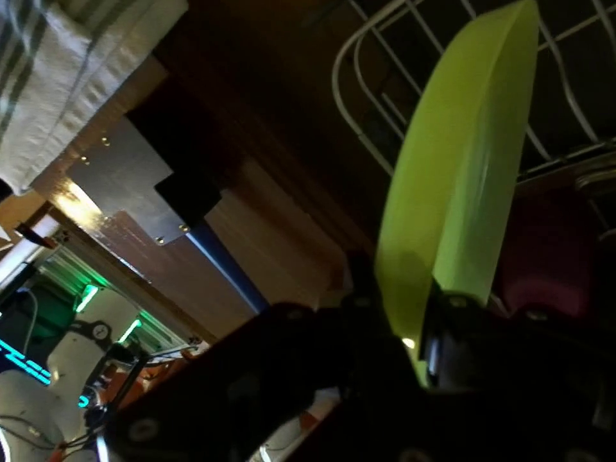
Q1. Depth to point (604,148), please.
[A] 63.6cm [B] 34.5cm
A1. [B] 34.5cm

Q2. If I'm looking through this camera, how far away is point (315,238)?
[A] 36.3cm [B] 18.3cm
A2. [A] 36.3cm

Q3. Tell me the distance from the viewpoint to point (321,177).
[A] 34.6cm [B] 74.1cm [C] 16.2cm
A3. [A] 34.6cm

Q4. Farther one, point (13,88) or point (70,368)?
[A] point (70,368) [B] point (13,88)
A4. [A] point (70,368)

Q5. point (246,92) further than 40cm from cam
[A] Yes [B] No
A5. [B] No

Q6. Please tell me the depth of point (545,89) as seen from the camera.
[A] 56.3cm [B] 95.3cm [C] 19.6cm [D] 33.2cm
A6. [D] 33.2cm

